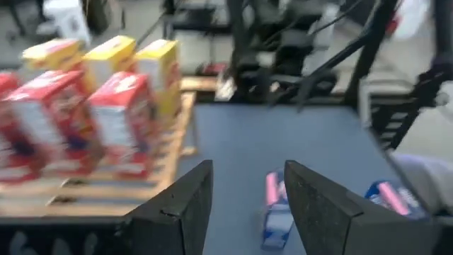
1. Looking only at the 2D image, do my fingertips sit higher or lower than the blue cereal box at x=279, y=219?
Higher
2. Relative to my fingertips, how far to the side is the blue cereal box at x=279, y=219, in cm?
Right by 6.5 cm
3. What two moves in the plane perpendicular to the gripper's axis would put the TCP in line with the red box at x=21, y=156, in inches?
Left by 10.4 in; down by 2.8 in
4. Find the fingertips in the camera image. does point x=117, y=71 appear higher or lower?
Higher
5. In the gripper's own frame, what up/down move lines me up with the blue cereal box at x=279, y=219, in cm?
Down by 18.9 cm
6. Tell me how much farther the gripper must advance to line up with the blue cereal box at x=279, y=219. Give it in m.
0.180 m
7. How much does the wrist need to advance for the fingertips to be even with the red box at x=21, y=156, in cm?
15.3 cm
